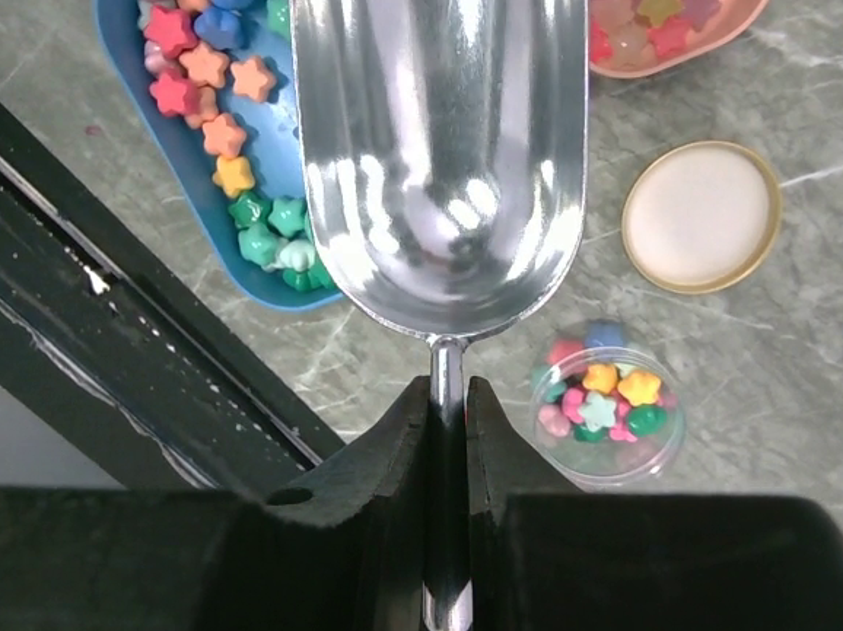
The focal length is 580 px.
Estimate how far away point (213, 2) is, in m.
0.284
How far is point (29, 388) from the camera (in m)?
0.391
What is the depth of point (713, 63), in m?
0.298
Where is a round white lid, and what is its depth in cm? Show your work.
Pixel: (700, 220)
Edges: (623, 217), (781, 217)
Span in the image = 781 − 623 = 158 px
Real span ≈ 8.5 cm
Distance = focal length × real span / span in the image = 580 × 8.5 / 158 = 31.2 cm
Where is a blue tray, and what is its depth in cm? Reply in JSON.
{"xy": [273, 152], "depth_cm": 32.3}
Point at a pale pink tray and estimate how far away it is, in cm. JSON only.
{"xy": [737, 6], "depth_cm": 27.1}
